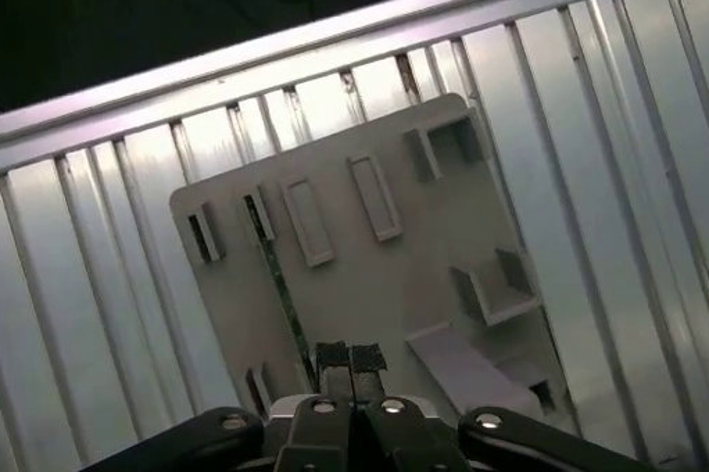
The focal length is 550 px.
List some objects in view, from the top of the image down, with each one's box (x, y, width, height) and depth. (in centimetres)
- gray plastic block: [187, 203, 36, 59], 33.7 cm
- gray plastic block: [450, 250, 90, 76], 35.6 cm
- gray plastic block: [408, 323, 135, 96], 26.1 cm
- gray plastic block: [497, 357, 61, 57], 33.1 cm
- gray plastic block: [246, 364, 29, 51], 33.7 cm

